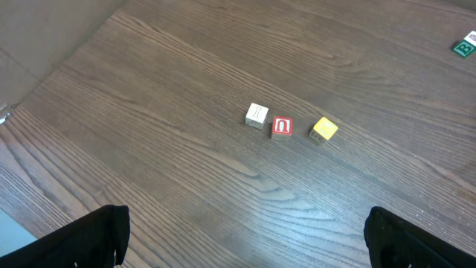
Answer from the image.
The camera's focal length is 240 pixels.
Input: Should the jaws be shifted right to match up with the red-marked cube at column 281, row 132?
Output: yes
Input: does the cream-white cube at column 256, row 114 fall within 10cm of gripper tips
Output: no
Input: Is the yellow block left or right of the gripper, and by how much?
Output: Lining my fingers up with the yellow block takes a sideways move of 14cm to the right.
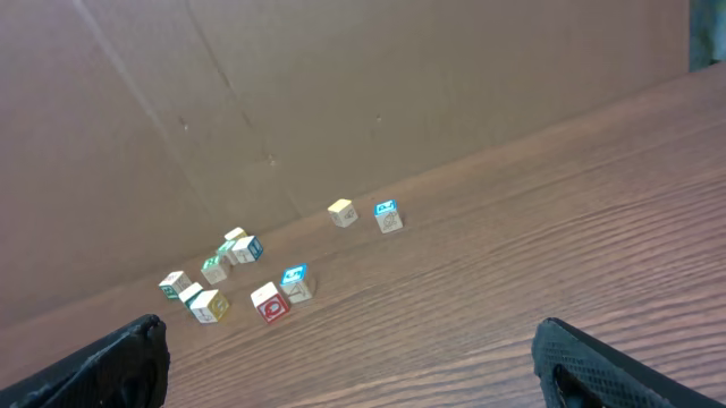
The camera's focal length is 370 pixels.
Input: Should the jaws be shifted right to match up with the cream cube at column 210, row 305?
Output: no
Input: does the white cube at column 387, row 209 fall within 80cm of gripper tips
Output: yes
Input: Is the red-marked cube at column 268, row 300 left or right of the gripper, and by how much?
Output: Lining my fingers up with the red-marked cube at column 268, row 300 takes a sideways move of 11cm to the left.
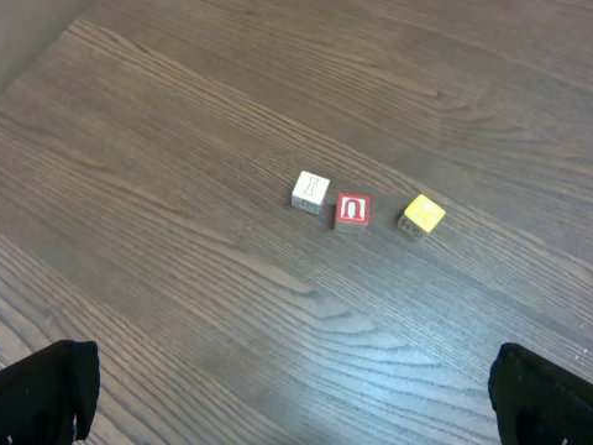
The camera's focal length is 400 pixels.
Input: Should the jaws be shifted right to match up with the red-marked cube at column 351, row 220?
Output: yes
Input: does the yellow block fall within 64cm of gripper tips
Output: yes
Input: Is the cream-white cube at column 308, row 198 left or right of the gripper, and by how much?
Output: Lining my fingers up with the cream-white cube at column 308, row 198 takes a sideways move of 3cm to the right.
